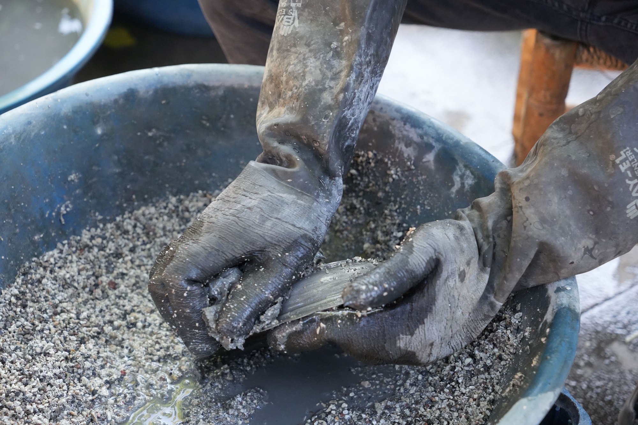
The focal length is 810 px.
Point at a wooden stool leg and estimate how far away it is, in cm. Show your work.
Pixel: (541, 87)
Endpoints: (519, 164), (552, 37)
Span in the image = sqrt((552 - 519)**2 + (164 - 37)**2) = 131 px
True span ~ 16.7 cm
Depth = focal length * true span / span in the image = 810 * 16.7 / 131 = 103.3 cm
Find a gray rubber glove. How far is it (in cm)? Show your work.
Pixel: (410, 311)
Endpoints: (276, 348), (486, 267)
Span in the image = sqrt((486 - 276)**2 + (348 - 267)**2) = 225 px
True span ~ 16.6 cm
Depth = focal length * true span / span in the image = 810 * 16.6 / 225 = 59.8 cm
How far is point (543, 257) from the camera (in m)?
0.58
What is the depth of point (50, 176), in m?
0.74
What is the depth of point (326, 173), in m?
0.65
